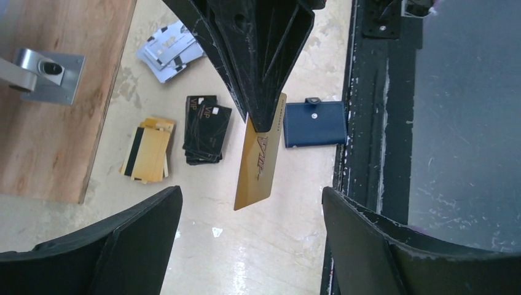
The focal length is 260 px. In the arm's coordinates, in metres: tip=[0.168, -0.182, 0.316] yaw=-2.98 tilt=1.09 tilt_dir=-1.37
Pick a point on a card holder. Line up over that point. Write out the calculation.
Card holder: pixel (315, 126)
Going straight down, the gripper lands at: (258, 198)
Gap right in the image ≈ 0.077 m
Gap up in the image ≈ 0.136 m
Image right, in the arm's axes = (cos(yaw), sin(yaw)) = (cos(-2.98), sin(-2.98)) = (-0.987, -0.161)
Image up, in the arm's axes = (-sin(yaw), cos(yaw)) = (0.161, -0.987)
Move = gap right × image right + gap up × image up = 0.077 × (-0.987, -0.161) + 0.136 × (0.161, -0.987) = (-0.054, -0.147) m
Target = tip + move = (0.168, -0.182) + (-0.054, -0.147) = (0.114, -0.329) m
Distance to move = √((-0.054)² + (-0.147)²) = 0.157 m
Lined up before moving (within 0.02 m)? 0.157 ≥ 0.02, so no
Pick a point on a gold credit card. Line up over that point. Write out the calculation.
Gold credit card: pixel (261, 142)
Going straight down, the gripper lands at: (258, 198)
Gap right in the image ≈ 0.003 m
Gap up in the image ≈ 0.039 m
Image right, in the arm's axes = (cos(yaw), sin(yaw)) = (cos(-2.98), sin(-2.98)) = (-0.987, -0.161)
Image up, in the arm's axes = (-sin(yaw), cos(yaw)) = (0.161, -0.987)
Move = gap right × image right + gap up × image up = 0.003 × (-0.987, -0.161) + 0.039 × (0.161, -0.987) = (0.003, -0.039) m
Target = tip + move = (0.168, -0.182) + (0.003, -0.039) = (0.171, -0.221) m
Distance to move = √(0.003² + (-0.039)²) = 0.039 m
Lined up before moving (within 0.02 m)? 0.039 ≥ 0.02, so no
